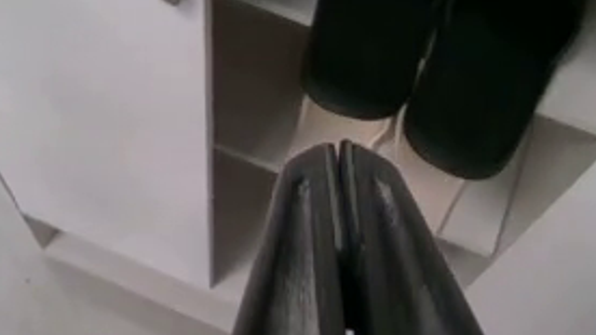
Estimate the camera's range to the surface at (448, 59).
51.3 cm.

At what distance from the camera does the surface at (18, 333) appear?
98.9 cm.

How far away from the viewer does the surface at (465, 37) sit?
51.5 cm.

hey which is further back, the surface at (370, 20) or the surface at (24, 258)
The surface at (24, 258).

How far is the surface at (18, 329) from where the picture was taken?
99.2 cm.

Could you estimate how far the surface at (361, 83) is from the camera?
50.5 cm.

